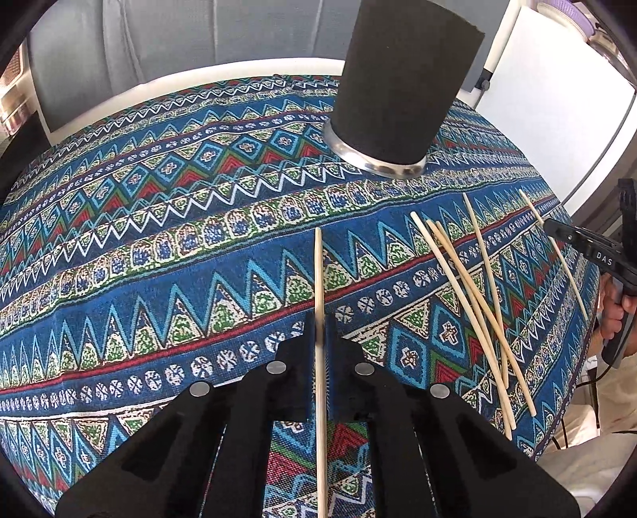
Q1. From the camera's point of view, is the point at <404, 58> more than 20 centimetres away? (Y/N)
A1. N

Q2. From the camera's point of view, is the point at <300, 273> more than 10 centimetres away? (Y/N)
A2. Y

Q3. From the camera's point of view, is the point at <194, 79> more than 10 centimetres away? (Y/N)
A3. Y

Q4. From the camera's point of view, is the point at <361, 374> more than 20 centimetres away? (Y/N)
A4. N

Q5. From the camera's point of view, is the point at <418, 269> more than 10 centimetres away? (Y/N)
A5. Y

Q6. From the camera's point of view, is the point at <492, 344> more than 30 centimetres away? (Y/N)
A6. N

